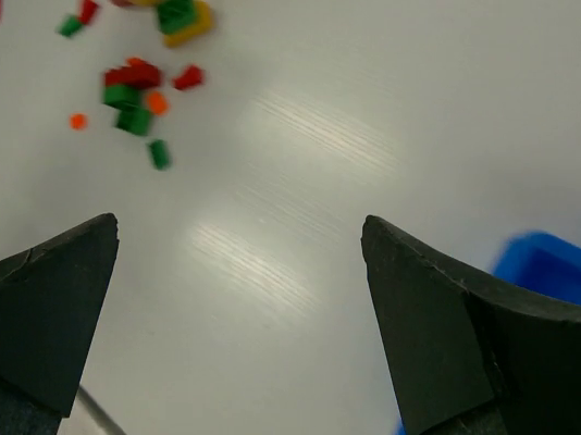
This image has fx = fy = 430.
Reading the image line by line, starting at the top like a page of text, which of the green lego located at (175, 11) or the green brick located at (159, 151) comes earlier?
the green lego
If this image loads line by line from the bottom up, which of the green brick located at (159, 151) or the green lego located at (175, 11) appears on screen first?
the green brick
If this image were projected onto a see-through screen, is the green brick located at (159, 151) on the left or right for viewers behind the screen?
right
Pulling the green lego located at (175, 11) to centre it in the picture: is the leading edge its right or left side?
right
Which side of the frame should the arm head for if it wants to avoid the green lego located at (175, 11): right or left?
right
